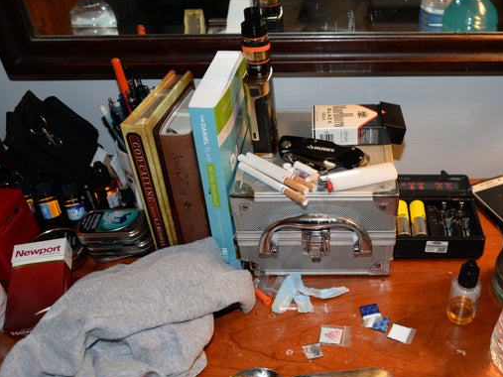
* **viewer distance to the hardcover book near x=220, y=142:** 68.7 centimeters.
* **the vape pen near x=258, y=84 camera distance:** 72.4 centimeters.
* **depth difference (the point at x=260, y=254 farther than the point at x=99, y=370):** 11.7 centimeters.
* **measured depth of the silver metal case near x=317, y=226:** 71.8 centimeters.
